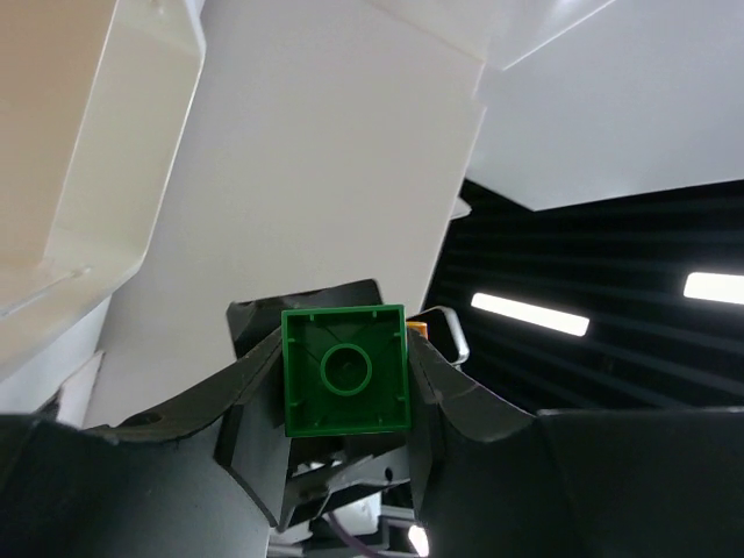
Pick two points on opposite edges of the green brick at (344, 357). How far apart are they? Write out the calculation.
True size: about 3.3 cm
Opposite edges: (342, 307), (348, 434)
Size in the image = sqrt((348 - 342)^2 + (434 - 307)^2) = 127 px
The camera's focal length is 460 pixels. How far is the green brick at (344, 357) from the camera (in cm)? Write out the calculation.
Depth = focal length * true size / size in the image = 460 * 3.3 / 127 = 12.0 cm
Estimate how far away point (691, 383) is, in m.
2.25
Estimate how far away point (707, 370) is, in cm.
219.9
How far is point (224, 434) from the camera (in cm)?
7.0
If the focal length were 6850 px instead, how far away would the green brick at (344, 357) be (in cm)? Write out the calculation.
Depth = focal length * true size / size in the image = 6850 * 3.3 / 127 = 178.0 cm
